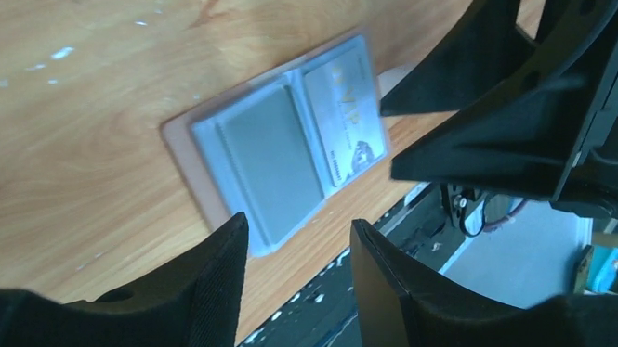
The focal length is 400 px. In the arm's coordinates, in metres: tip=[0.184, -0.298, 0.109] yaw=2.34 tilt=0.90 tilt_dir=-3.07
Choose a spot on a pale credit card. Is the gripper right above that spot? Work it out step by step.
Pale credit card: at (339, 83)
Spot straight below the gripper: (189, 175)
Error right in the image ≈ 0.102 m
Error up in the image ≈ 0.051 m
Image right, in the arm's axes = (cos(yaw), sin(yaw)) = (cos(2.34), sin(2.34)) = (-0.696, 0.718)
Image up, in the arm's axes = (-sin(yaw), cos(yaw)) = (-0.718, -0.696)
Move = error right × image right + error up × image up = 0.102 × (-0.696, 0.718) + 0.051 × (-0.718, -0.696) = (-0.108, 0.038) m
Goal = tip + move = (0.184, -0.298) + (-0.108, 0.038) = (0.076, -0.260) m
Length of the move = √((-0.108)² + 0.038²) = 0.114 m
Lined up (within 0.02 m)? 0.114 ≥ 0.02, so no
